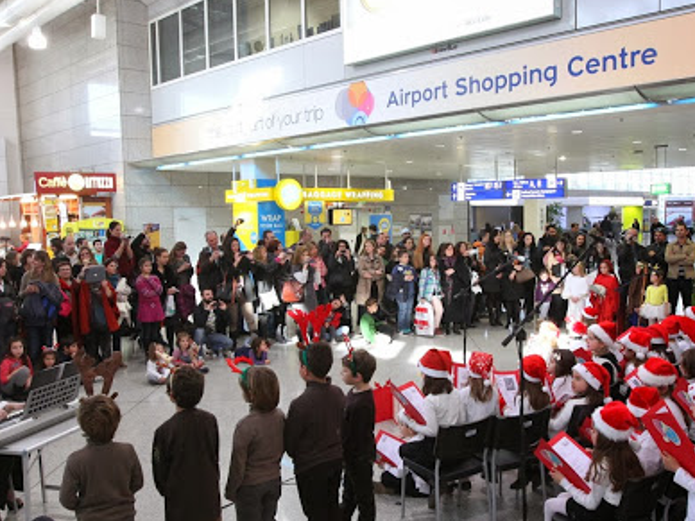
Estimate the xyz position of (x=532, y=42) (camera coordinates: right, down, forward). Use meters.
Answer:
(2.60, -3.05, 8.87)

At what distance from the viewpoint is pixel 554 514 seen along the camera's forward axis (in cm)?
361

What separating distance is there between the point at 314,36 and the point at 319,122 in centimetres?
165

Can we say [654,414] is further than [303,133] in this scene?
No

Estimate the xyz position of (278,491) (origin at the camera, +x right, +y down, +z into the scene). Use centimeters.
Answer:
(-40, 135, 376)

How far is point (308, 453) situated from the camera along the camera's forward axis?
3.72 meters

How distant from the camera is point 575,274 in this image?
9.94 metres

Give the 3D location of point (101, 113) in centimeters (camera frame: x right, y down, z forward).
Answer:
(-634, -380, 1737)

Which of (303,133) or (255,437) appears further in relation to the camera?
(303,133)

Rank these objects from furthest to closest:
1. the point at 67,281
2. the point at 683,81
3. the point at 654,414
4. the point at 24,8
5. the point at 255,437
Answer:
1. the point at 24,8
2. the point at 67,281
3. the point at 683,81
4. the point at 255,437
5. the point at 654,414

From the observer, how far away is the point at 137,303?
9759 mm

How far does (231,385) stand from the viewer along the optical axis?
847cm

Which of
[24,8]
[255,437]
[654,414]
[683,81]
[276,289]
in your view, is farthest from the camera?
[24,8]

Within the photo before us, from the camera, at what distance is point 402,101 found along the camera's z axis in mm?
10659

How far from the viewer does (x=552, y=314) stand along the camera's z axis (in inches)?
448

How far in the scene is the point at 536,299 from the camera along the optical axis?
1106 cm

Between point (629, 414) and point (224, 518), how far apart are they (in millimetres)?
2994

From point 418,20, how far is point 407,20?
0.78ft

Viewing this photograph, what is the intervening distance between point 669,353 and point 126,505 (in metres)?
4.50

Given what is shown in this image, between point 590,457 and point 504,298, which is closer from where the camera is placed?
point 590,457

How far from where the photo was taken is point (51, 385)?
436 centimetres

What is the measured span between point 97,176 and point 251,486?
47.1 ft

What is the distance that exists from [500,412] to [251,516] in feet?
6.31
